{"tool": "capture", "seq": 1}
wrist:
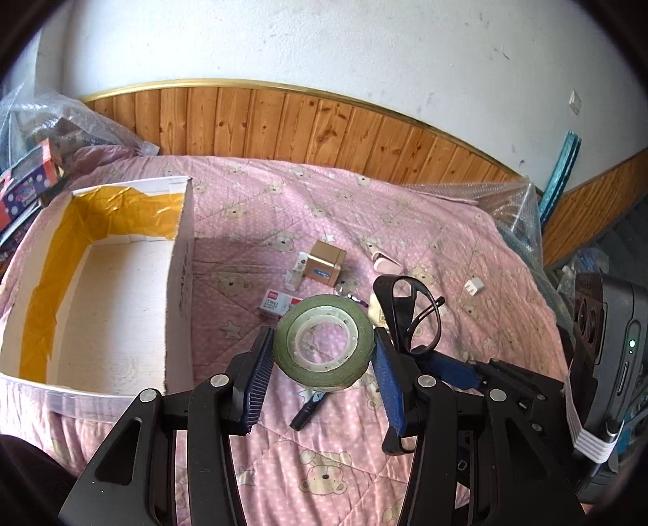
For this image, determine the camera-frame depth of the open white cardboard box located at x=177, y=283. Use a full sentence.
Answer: The depth at the open white cardboard box located at x=177, y=283 is 22.2 cm.
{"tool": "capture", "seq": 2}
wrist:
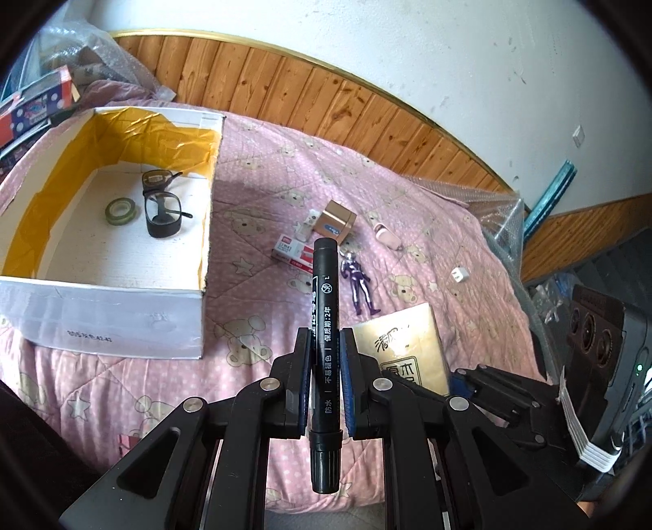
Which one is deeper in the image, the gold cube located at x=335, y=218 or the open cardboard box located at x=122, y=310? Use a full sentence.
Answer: Of the pair the open cardboard box located at x=122, y=310 and the gold cube located at x=335, y=218, the one farther out is the gold cube.
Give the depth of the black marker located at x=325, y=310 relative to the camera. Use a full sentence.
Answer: The distance from the camera to the black marker located at x=325, y=310 is 12.1 cm.
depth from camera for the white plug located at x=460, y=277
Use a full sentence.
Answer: Measured from the camera, the white plug located at x=460, y=277 is 52.1 cm away.
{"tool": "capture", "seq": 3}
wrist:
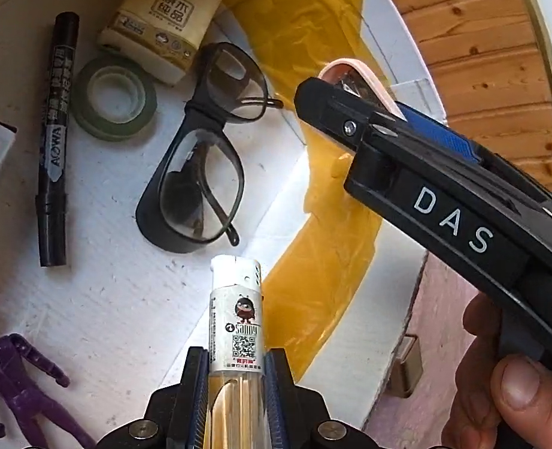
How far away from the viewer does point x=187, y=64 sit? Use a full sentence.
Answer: The camera sees point x=187, y=64 at a depth of 18.9 cm.
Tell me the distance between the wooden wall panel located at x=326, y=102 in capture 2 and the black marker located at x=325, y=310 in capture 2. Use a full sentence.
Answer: The straight-line distance between the wooden wall panel located at x=326, y=102 in capture 2 and the black marker located at x=325, y=310 in capture 2 is 68.5 cm.
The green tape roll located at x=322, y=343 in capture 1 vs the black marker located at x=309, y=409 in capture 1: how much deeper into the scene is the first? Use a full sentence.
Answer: How much farther the green tape roll located at x=322, y=343 in capture 1 is than the black marker located at x=309, y=409 in capture 1 from the camera: 7.7 cm.
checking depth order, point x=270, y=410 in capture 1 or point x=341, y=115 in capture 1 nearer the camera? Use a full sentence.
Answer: Comparing point x=270, y=410 in capture 1 with point x=341, y=115 in capture 1, the nearer to the camera is point x=270, y=410 in capture 1.
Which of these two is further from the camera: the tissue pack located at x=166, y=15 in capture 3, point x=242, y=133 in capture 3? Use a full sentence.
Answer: Of the tissue pack located at x=166, y=15 in capture 3 and point x=242, y=133 in capture 3, the one sitting further away is point x=242, y=133 in capture 3.
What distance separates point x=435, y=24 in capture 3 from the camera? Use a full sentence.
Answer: The range from the camera to point x=435, y=24 in capture 3 is 47.5 cm.
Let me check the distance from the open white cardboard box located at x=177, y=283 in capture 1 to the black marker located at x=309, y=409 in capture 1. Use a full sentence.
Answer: The direct distance between the open white cardboard box located at x=177, y=283 in capture 1 and the black marker located at x=309, y=409 in capture 1 works out to 19.2 cm.
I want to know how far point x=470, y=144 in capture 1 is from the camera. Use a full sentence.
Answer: In camera coordinates, point x=470, y=144 in capture 1 has a depth of 64.9 cm.
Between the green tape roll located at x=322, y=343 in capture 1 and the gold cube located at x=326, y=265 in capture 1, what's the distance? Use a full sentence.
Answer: The green tape roll located at x=322, y=343 in capture 1 and the gold cube located at x=326, y=265 in capture 1 sit about 11.4 cm from each other.
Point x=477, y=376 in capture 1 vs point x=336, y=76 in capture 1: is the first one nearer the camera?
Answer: yes
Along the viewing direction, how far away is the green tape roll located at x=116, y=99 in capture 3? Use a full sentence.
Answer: The green tape roll located at x=116, y=99 in capture 3 appears at a camera distance of 17.6 cm.
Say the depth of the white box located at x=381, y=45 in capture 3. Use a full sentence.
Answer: Seen from the camera, the white box located at x=381, y=45 in capture 3 lies at a depth of 20.0 cm.
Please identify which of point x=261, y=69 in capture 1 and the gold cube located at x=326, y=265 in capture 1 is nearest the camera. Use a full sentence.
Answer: Of point x=261, y=69 in capture 1 and the gold cube located at x=326, y=265 in capture 1, the shallower in depth is the gold cube located at x=326, y=265 in capture 1.
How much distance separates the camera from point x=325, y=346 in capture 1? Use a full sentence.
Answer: Looking through the camera, point x=325, y=346 in capture 1 is about 31.8 cm away.
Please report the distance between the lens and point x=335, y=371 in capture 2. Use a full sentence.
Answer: The camera's distance to point x=335, y=371 in capture 2 comes out to 10.7 cm.
